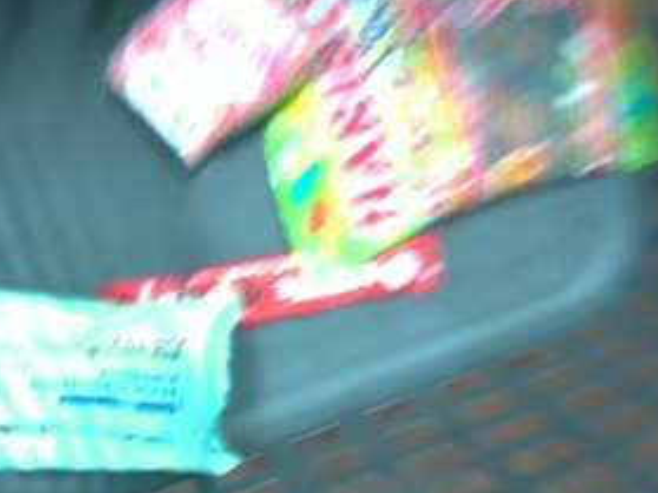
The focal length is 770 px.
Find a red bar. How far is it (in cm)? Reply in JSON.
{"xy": [281, 281], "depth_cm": 34.0}
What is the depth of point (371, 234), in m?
0.334
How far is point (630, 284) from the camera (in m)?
0.369
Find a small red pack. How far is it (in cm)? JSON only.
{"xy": [213, 48], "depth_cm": 30.4}
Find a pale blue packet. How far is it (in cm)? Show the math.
Pixel: (86, 383)
Endpoints: (80, 470), (83, 298)
Apparent span = sqrt((83 - 80)^2 + (470 - 298)^2) = 172 px
Actual span ≈ 7.4 cm
Depth = focal length * actual span / apparent span = 770 * 7.4 / 172 = 33.1 cm
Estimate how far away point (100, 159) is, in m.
0.325
